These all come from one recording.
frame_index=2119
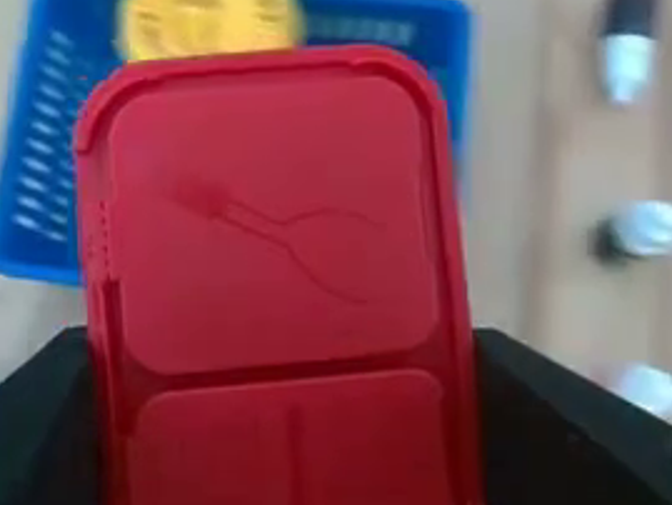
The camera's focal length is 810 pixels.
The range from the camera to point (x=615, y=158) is 331 mm.
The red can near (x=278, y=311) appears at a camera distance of 95 mm.
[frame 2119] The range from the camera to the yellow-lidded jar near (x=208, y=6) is 217 mm.
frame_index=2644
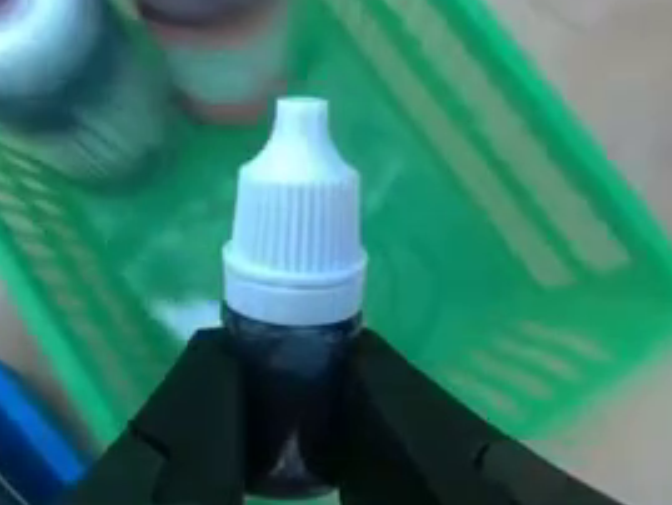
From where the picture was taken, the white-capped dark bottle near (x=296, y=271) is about 89 mm away.
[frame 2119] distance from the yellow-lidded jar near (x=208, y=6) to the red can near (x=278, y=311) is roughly 145 mm
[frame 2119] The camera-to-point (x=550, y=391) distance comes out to 90 mm.
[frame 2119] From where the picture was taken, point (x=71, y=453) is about 76 mm away.
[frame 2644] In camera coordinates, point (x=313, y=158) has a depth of 90 mm.
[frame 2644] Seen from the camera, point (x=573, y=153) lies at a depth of 165 mm.
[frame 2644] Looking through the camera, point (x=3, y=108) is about 135 mm away.
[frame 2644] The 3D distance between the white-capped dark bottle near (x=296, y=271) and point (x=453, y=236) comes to 134 mm.
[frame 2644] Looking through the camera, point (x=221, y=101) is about 190 mm away.
